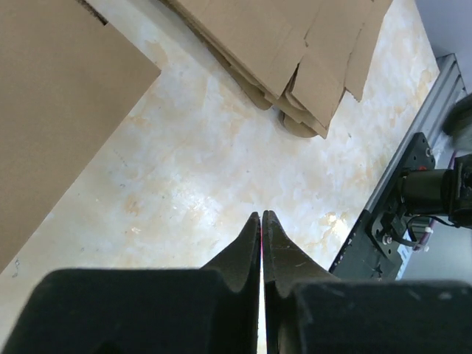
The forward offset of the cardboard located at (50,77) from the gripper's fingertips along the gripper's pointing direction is 6.7 cm.
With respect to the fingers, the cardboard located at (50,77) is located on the left.
